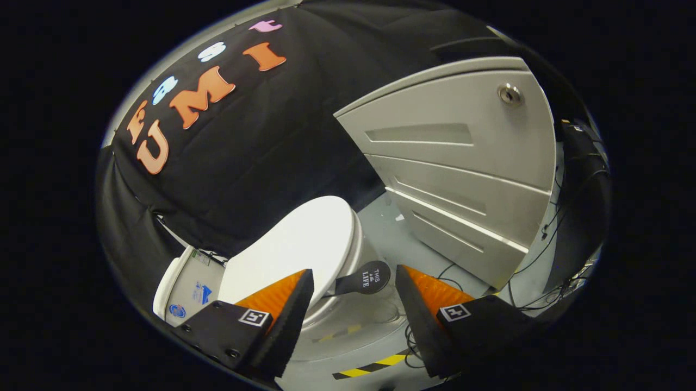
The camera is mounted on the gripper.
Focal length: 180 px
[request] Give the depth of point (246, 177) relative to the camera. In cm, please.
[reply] Its depth is about 100.2 centimeters.
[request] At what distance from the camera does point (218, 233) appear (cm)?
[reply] I'd estimate 112.6 centimeters.
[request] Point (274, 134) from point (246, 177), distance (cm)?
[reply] They're about 36.5 centimeters apart.
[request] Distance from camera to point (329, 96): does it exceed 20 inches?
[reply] Yes
